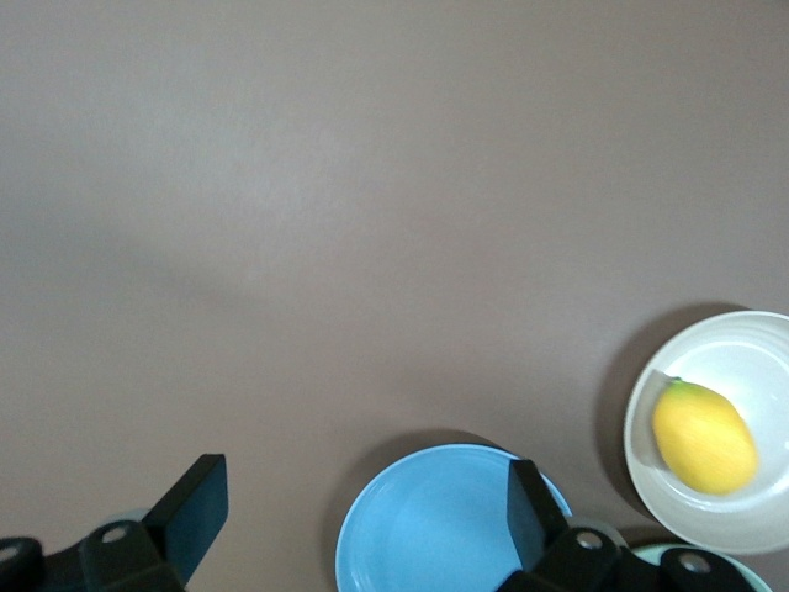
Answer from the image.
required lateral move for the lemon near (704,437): Right
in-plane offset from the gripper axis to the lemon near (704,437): Right: 23.6 cm, down: 5.4 cm
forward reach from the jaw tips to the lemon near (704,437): 18.2 cm
